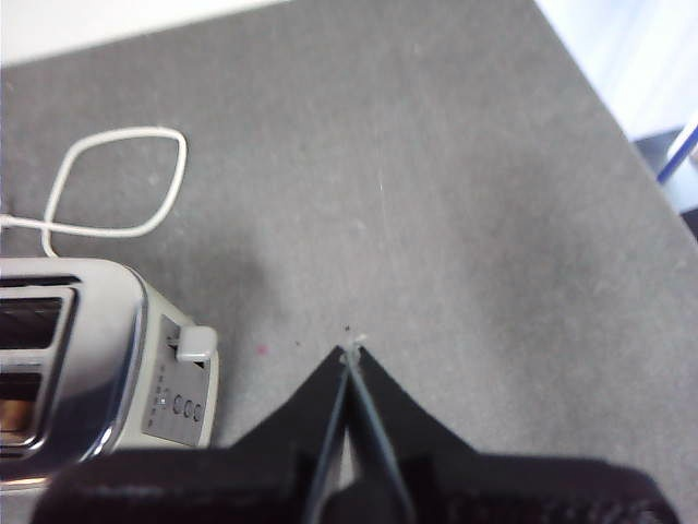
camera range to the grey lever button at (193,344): 36.7 cm
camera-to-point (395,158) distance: 58.3 cm
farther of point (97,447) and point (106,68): point (106,68)
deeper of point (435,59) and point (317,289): point (435,59)
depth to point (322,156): 59.2 cm
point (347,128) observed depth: 60.8 cm
